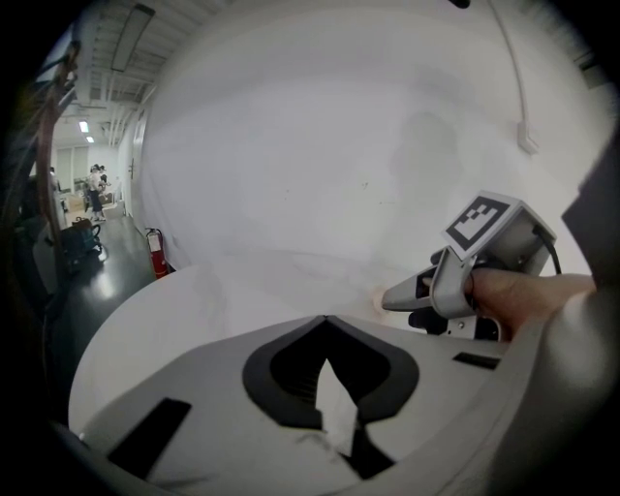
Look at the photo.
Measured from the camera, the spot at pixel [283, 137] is 41.3 cm away.
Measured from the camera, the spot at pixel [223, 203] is 56.0 cm away.
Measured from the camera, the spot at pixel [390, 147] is 33.5 cm away.
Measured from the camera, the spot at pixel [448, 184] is 30.9 cm away.
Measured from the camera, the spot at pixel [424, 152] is 30.8 cm away.
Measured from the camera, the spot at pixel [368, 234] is 41.4 cm away.
